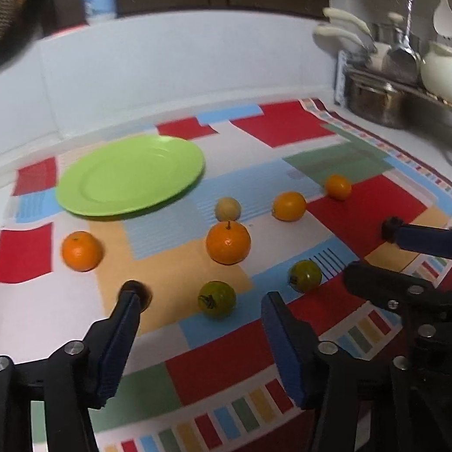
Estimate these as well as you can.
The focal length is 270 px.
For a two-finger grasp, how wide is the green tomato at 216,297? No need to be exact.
Roughly 28mm.
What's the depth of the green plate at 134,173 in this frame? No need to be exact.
Roughly 376mm.
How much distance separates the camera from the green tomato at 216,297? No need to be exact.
Roughly 190mm.
